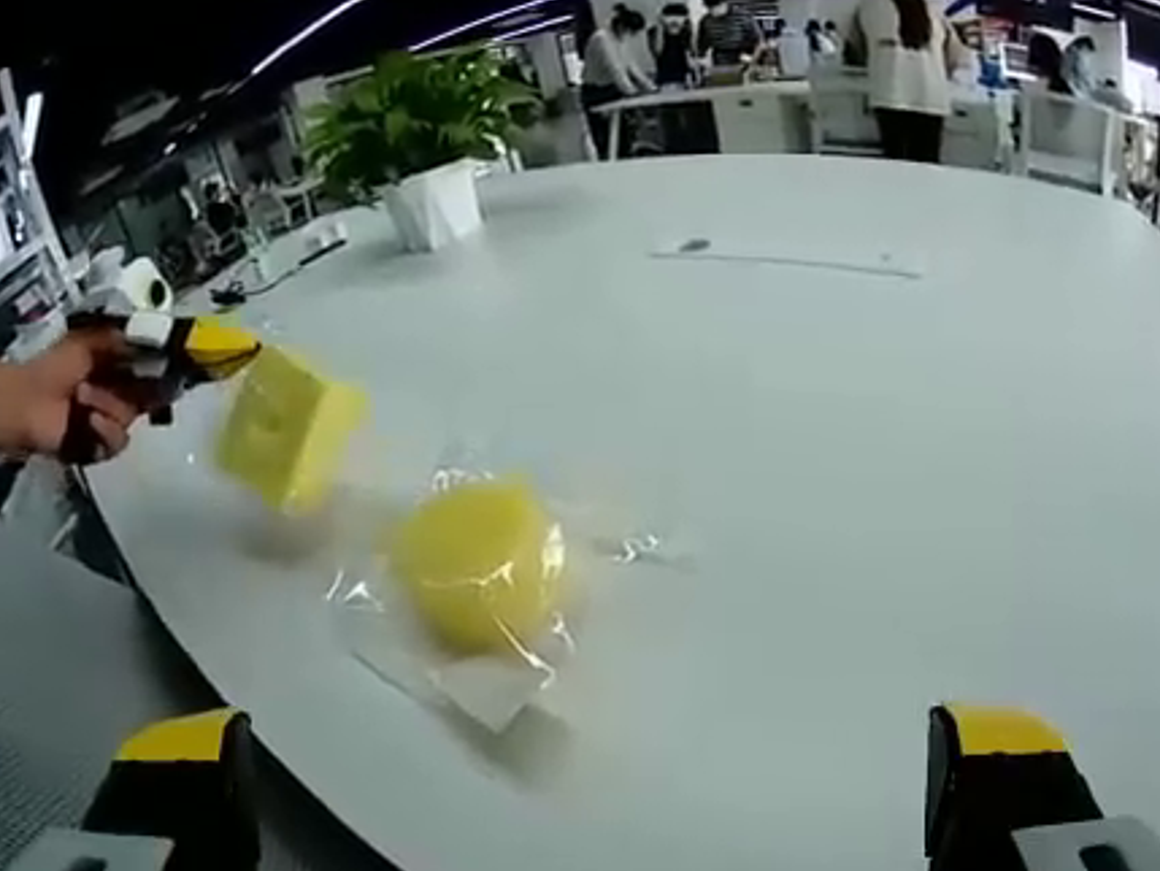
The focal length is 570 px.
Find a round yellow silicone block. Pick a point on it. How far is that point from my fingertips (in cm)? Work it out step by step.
Where the fingertips would meet: at (638, 699), depth ≈ 12.8 cm
Round yellow silicone block: at (474, 558), depth ≈ 24.0 cm
Forward = object depth − fingertip depth = 24.0 − 12.8 = 11.2 cm
Right of the fingertips ≈ -6.1 cm
Down from the fingertips ≈ -1.6 cm
Distance = √(forward² + right² + down²) = √(11.2² + (-6.1)² + (-1.6)²) = 12.9 cm
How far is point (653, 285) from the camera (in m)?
0.526
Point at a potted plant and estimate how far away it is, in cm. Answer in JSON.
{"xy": [404, 133], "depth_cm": 66.1}
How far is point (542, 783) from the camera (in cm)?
19.4
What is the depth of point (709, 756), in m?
0.190
